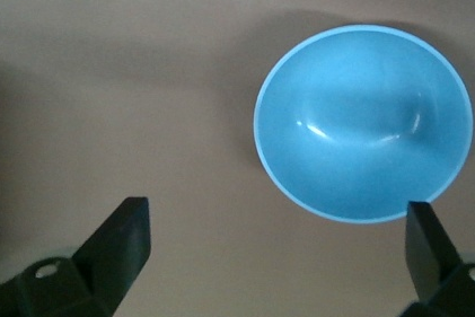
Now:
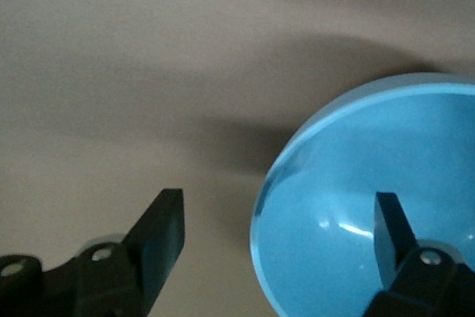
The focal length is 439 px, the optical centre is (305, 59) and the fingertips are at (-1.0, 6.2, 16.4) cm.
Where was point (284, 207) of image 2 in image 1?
[273, 110]
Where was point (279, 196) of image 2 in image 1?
[269, 103]
